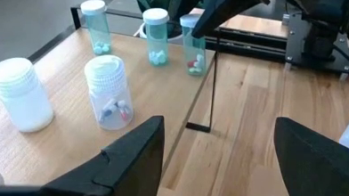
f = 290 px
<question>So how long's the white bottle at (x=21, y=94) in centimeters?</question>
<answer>6.6 centimetres</answer>
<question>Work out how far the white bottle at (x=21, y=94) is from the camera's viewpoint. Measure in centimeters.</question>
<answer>23.5 centimetres</answer>
